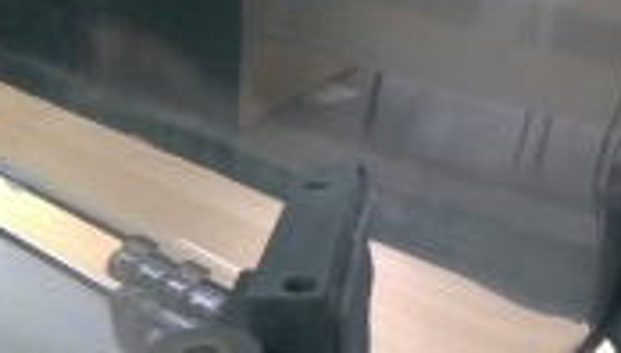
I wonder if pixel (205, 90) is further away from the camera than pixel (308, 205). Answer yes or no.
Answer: Yes.
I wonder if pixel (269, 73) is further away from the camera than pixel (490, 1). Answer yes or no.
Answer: Yes.
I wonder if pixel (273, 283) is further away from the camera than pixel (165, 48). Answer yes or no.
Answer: No.
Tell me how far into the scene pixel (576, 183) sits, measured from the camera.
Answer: 3.6 in.
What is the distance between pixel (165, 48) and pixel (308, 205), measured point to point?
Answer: 3.1 in.
